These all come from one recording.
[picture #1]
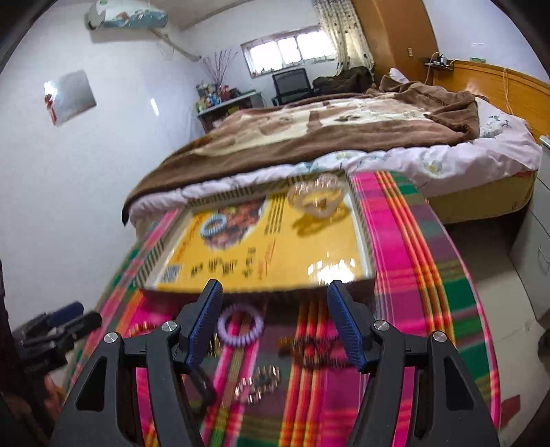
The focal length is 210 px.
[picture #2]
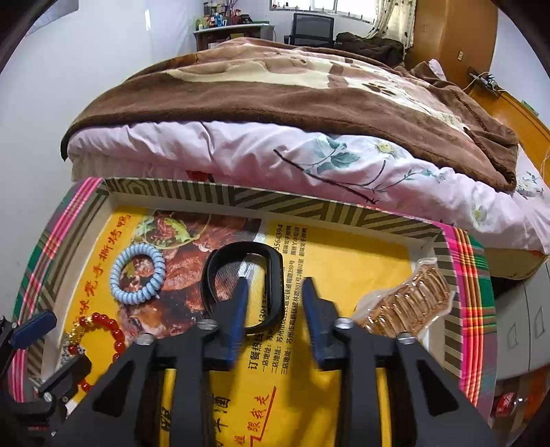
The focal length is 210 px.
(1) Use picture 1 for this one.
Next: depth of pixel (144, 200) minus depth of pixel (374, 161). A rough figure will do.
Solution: My estimate is 213 mm.
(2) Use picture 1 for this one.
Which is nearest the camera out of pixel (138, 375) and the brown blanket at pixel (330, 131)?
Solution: Pixel (138, 375) is closer to the camera.
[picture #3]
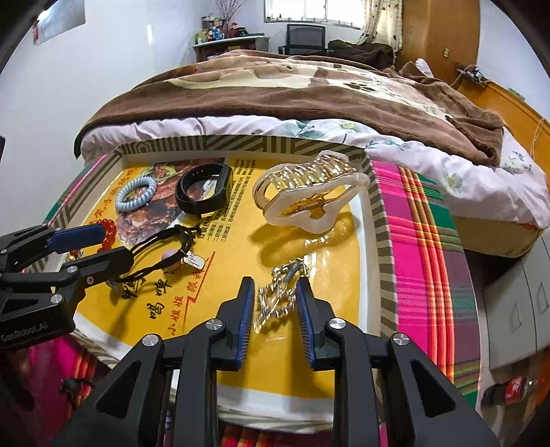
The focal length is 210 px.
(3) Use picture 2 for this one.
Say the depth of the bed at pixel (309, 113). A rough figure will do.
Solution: The bed at pixel (309, 113) sits about 391 mm away.
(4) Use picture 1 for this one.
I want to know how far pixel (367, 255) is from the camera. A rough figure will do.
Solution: About 223 mm from the camera.
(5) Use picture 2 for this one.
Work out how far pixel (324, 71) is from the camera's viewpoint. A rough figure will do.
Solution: Maybe 645 mm.
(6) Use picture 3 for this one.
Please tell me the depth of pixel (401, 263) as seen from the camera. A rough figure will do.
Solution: About 151 mm.
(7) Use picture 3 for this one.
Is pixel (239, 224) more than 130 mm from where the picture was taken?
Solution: Yes.
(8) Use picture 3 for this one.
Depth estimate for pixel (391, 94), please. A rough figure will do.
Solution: Estimated at 686 mm.
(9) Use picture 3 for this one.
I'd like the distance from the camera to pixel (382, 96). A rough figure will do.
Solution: The camera is 623 mm from pixel (382, 96).
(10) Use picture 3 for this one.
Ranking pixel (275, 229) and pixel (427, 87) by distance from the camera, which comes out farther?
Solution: It would be pixel (427, 87).
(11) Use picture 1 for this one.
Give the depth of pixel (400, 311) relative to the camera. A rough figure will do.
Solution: Its depth is about 169 mm.
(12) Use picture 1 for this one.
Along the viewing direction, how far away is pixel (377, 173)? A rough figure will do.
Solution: About 362 mm.
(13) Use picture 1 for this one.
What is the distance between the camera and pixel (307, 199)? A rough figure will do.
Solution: 281 mm.
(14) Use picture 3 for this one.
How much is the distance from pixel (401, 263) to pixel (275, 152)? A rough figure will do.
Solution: 166 mm or so.
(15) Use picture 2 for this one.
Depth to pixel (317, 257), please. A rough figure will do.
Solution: I'd estimate 158 mm.
